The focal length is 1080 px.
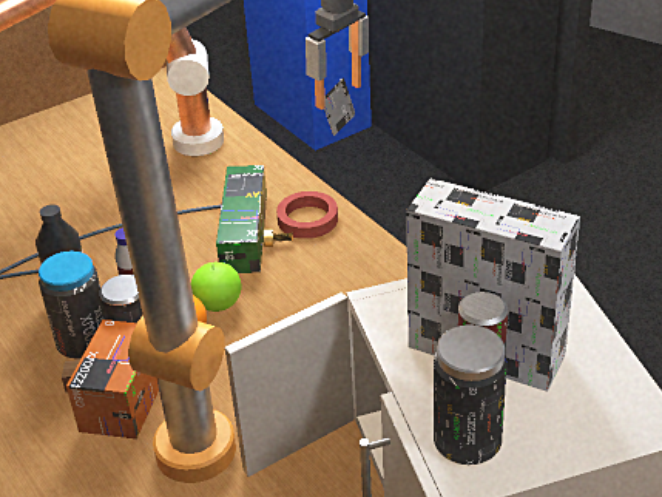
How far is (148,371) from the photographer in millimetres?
1355

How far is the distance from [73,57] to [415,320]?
19.21 inches

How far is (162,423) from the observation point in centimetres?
149.2

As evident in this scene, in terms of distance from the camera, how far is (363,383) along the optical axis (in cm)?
146.8

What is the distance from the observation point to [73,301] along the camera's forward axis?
157.3 cm

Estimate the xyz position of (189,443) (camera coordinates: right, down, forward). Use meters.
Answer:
(-0.185, 0.255, 1.435)

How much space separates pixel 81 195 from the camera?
6.501 feet

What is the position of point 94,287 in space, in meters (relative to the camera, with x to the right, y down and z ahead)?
(-0.344, 0.057, 1.592)

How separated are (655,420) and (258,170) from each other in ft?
3.019

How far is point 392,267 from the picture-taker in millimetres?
1776

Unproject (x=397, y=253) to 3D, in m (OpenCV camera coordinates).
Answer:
(0.111, 0.009, 1.803)

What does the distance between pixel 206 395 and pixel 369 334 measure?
240mm

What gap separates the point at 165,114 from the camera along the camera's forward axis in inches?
86.04

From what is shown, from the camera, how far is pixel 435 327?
1257mm

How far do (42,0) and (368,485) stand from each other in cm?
98.0

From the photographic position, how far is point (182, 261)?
1266mm
